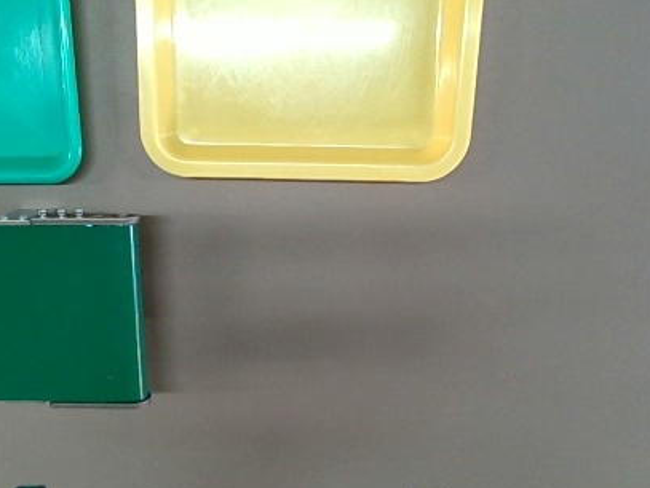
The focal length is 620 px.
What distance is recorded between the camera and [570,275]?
0.565 meters

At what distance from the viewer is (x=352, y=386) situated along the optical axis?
1.888ft

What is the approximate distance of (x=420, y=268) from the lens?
1.825ft

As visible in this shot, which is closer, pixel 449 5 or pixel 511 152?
pixel 449 5

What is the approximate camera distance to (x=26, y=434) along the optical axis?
0.569m

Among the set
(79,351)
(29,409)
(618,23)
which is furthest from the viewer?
(29,409)

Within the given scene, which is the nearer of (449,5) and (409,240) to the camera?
(449,5)

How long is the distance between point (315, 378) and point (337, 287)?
0.090 metres

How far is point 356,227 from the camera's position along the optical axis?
54.5 centimetres

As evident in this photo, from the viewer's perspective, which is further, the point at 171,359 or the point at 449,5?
the point at 171,359

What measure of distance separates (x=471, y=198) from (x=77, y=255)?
331 millimetres

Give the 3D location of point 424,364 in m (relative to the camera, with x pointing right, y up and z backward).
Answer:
(0.091, -0.112, -0.575)

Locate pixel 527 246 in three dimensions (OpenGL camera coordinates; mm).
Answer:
(177, -3, -557)

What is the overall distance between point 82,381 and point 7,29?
0.296 m

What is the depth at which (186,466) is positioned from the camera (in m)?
0.584

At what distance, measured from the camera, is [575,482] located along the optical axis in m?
0.609

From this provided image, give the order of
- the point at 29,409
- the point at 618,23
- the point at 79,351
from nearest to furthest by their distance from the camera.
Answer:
the point at 79,351 → the point at 618,23 → the point at 29,409

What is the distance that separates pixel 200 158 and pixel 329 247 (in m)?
0.135

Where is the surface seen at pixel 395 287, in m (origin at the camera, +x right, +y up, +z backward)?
(0.062, -0.040, -0.558)

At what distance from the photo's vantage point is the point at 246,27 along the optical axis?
1.661 ft

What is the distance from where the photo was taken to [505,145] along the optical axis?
0.538 metres

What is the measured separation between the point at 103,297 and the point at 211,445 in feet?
0.640

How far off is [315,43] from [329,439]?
358 millimetres
